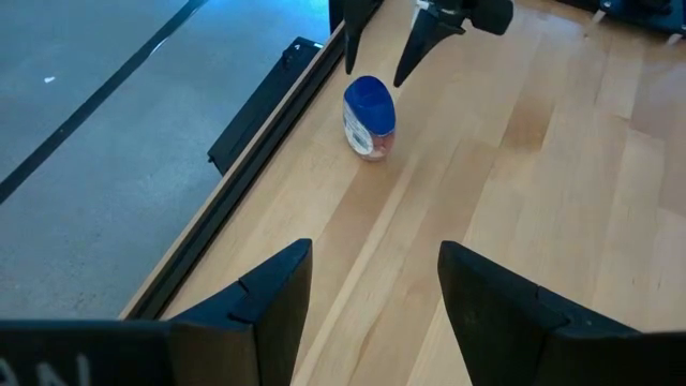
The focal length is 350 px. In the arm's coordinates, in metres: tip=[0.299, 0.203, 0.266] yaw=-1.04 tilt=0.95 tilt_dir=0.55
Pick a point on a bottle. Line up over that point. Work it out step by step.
Bottle: at (368, 101)
Going straight down, the gripper lands at: (365, 374)
Gap right in the picture ≈ 0.008 m
Gap up in the picture ≈ 0.240 m
Picture right, in the arm's axes = (cos(yaw), sin(yaw)) = (cos(-1.04), sin(-1.04)) = (0.506, -0.862)
Picture up, in the arm's axes = (-sin(yaw), cos(yaw)) = (0.862, 0.506)
Move = gap right × picture right + gap up × picture up = 0.008 × (0.506, -0.862) + 0.240 × (0.862, 0.506) = (0.211, 0.115) m
New position = tip + move = (0.299, 0.203) + (0.211, 0.115) = (0.510, 0.318) m
Distance to move = √(0.211² + 0.115²) = 0.240 m
Lined up before the move (within 0.02 m)? 0.240 ≥ 0.02, so no
